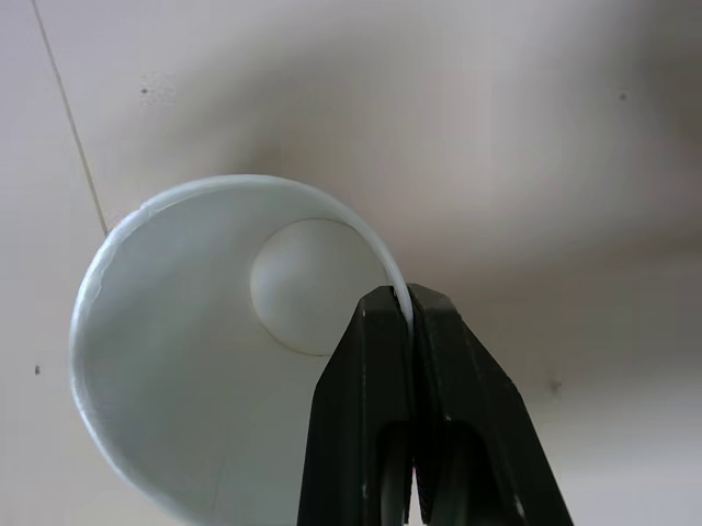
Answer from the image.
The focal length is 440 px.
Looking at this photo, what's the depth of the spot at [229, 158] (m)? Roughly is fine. 0.19 m
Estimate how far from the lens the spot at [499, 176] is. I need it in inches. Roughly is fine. 6 in
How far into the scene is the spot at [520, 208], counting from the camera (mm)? 152 mm
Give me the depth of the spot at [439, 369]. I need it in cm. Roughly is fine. 7 cm
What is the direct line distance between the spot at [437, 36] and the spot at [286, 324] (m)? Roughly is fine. 0.12 m
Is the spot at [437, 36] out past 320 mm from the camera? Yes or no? no
